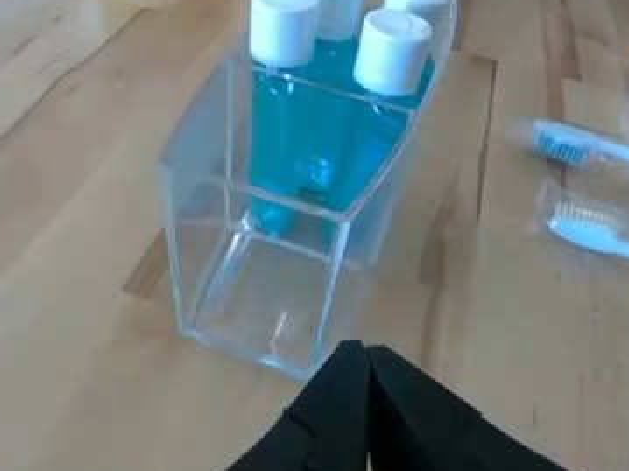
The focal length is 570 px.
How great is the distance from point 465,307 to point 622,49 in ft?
1.008

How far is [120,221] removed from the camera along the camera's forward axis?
24.0 centimetres

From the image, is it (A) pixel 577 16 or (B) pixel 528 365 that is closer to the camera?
(B) pixel 528 365

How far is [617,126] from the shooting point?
0.346 meters

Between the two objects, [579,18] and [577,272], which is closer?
[577,272]

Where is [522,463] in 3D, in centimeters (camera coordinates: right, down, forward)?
(2.3, 2.5, 6.1)

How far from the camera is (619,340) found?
228 mm

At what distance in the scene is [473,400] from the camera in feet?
0.656

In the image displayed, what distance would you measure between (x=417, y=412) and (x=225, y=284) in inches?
6.14

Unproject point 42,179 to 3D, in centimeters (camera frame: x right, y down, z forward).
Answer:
(-12.1, -2.5, 25.3)

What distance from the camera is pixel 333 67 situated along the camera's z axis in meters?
0.205

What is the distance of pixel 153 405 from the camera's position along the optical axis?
0.604ft

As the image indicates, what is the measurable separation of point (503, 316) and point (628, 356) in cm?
5.1

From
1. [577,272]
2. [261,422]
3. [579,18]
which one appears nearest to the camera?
[261,422]

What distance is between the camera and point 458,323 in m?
0.224

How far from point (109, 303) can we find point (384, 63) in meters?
0.131

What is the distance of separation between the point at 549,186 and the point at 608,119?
0.308ft

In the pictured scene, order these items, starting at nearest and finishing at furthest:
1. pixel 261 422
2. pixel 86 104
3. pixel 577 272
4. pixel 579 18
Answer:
pixel 261 422 → pixel 577 272 → pixel 86 104 → pixel 579 18

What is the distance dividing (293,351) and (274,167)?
2.87 inches

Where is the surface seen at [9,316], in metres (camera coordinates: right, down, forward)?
(-0.110, 0.029, 0.201)

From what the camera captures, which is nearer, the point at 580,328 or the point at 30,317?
the point at 30,317

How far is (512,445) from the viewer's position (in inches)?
2.59

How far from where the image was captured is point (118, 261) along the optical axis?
0.225 m
